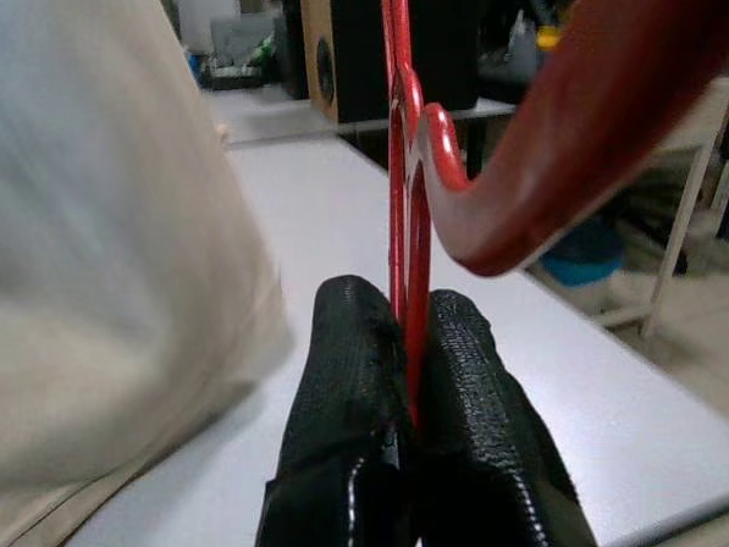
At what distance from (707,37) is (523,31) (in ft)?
3.63

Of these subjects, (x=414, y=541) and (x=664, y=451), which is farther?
(x=664, y=451)

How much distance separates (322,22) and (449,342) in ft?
2.90

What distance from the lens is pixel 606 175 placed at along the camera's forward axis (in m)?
0.04

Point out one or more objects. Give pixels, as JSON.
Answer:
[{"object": "hanger", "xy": [406, 156]}]

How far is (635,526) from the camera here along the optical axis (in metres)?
0.22

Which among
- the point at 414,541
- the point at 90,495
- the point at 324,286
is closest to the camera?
the point at 414,541

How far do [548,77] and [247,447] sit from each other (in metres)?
0.24

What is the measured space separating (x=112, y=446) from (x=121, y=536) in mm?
39

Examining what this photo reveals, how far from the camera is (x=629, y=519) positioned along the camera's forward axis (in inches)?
8.66

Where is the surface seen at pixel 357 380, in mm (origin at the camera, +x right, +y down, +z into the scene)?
(-1, 13, 61)

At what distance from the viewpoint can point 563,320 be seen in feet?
1.16

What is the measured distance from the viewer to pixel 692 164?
3.902ft

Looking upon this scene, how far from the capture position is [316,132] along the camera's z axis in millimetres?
827

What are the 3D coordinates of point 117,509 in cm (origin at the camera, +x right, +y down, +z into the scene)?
(-10.9, 10.4, 21.6)

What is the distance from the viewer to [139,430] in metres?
0.23

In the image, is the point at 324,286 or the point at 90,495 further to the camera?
the point at 90,495

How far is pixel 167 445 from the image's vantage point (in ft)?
0.80
